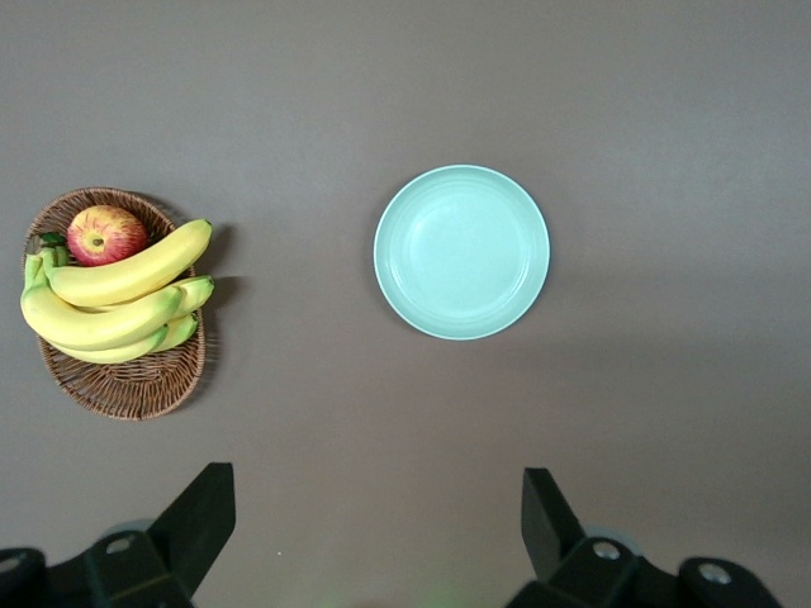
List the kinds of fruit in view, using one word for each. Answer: apple, bananas
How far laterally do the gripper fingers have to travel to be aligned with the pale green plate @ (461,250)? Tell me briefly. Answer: 71 mm right, more or less.
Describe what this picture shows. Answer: A wicker basket holding an apple and bananas sits to the left of an empty turquoise plate on a plain grey surface, with two black robot gripper parts at the bottom edge.
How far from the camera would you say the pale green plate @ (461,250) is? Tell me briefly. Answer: 579 mm from the camera.
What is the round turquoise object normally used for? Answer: Serving or eating food
